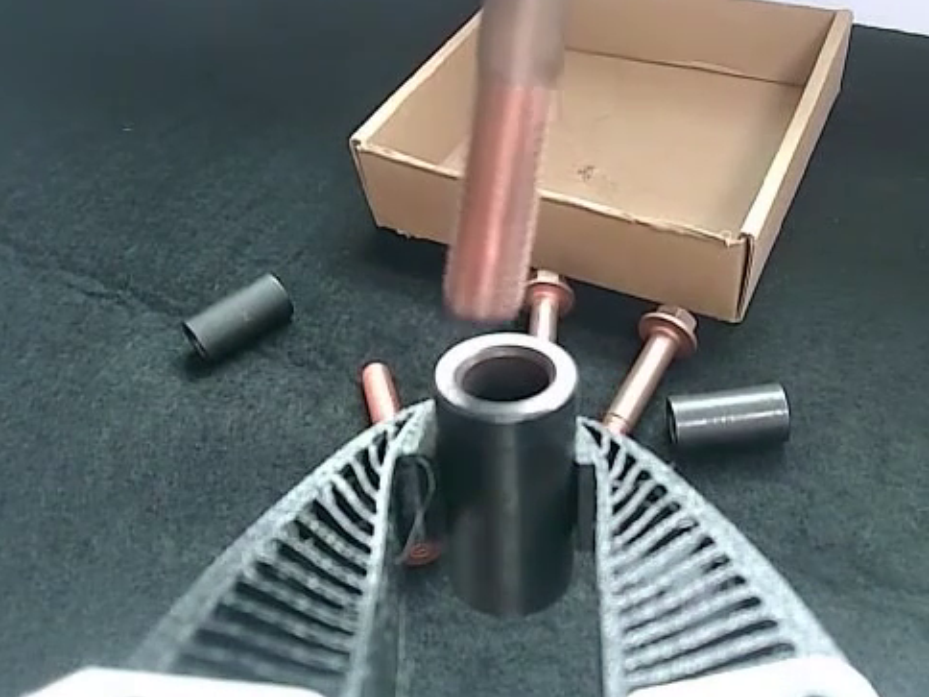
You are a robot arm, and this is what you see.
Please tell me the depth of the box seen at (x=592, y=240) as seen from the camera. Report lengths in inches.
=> Approx. 12.1 in
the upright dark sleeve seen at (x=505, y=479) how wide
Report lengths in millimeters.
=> Approx. 20 mm
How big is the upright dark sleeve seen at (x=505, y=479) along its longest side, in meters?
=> Approx. 0.041 m
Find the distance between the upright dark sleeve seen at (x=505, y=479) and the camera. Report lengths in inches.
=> Approx. 4.5 in
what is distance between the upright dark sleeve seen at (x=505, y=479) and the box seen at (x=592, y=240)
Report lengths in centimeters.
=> Approx. 20.0 cm
